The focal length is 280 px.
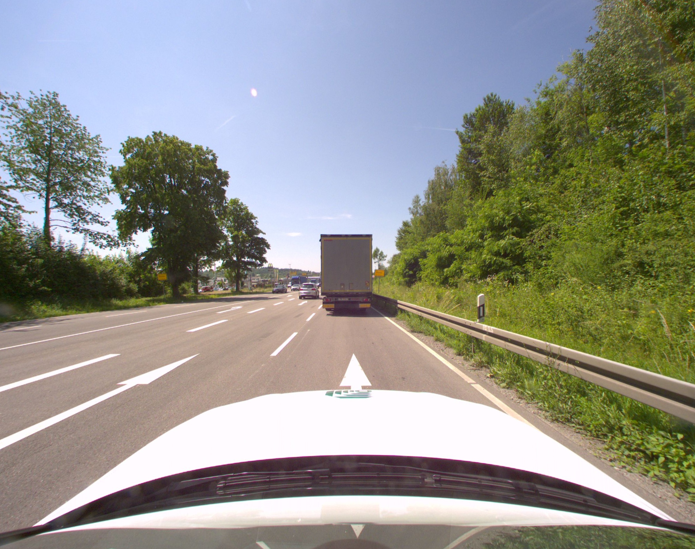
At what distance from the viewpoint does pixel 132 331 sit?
931 centimetres

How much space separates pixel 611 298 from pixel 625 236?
2600mm

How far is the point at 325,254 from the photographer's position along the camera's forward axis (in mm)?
13952

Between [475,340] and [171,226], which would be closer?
[475,340]

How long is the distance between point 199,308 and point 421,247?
20.2m

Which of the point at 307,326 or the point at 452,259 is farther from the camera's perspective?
the point at 452,259

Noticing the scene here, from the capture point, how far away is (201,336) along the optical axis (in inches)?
339

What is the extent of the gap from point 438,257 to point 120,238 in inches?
1069

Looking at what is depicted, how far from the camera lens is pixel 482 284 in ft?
48.1

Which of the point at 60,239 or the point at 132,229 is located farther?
the point at 132,229

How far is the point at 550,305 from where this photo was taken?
805 centimetres

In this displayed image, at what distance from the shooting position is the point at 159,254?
100ft

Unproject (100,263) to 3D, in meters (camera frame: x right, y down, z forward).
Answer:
(-23.00, -0.96, 26.28)

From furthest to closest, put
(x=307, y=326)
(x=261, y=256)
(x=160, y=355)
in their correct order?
(x=261, y=256)
(x=307, y=326)
(x=160, y=355)

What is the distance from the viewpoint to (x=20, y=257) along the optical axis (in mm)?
19368

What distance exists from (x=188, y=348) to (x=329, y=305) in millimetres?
7712

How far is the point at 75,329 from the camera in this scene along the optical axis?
1003cm

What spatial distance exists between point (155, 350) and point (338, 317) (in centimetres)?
768

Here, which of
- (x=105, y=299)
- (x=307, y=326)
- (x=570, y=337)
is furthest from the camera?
(x=105, y=299)

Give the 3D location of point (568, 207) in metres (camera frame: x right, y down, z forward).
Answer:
(9.55, -2.86, 12.52)

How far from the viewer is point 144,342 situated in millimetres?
7556

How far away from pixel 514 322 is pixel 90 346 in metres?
11.9

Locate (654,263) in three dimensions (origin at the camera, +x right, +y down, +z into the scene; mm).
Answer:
(7061, -253, 6639)
